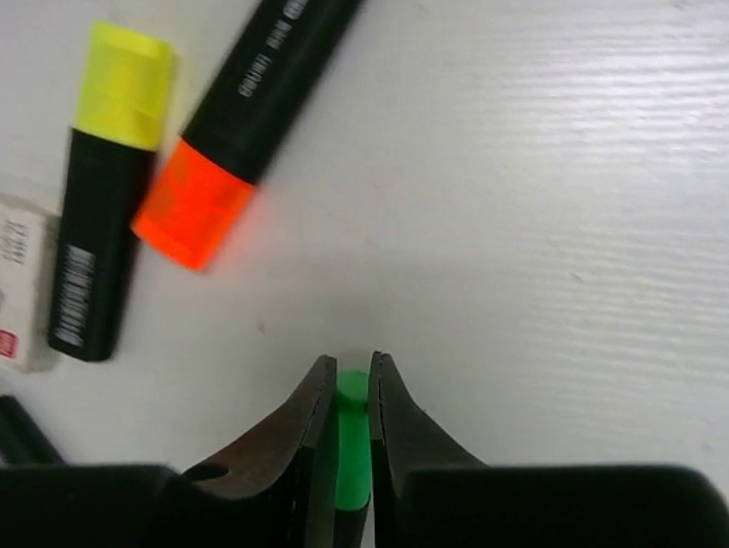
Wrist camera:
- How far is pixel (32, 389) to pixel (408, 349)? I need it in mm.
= 141
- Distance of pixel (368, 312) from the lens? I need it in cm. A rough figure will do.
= 17
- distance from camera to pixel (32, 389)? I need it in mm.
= 199
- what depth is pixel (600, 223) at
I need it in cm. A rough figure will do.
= 15
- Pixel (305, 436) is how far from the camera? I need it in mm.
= 89
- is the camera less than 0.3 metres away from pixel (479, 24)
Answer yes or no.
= yes
